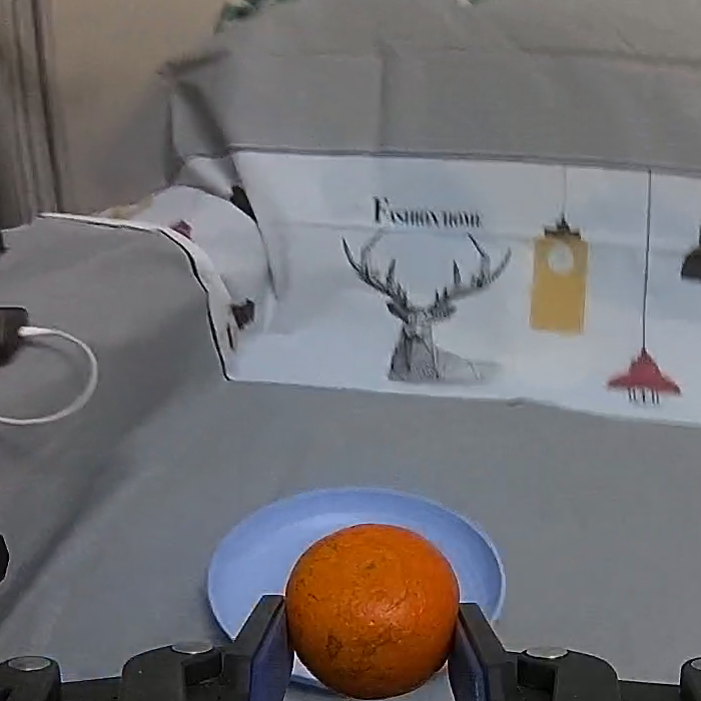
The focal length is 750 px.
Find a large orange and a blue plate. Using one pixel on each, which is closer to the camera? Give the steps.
Large orange: pixel (370, 600), depth ≈ 12.8 cm
Blue plate: pixel (253, 564), depth ≈ 53.3 cm
Depths: 12.8 < 53.3
Closer to the camera: large orange
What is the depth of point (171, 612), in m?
0.506
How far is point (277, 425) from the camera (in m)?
0.732
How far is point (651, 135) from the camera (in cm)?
76.1
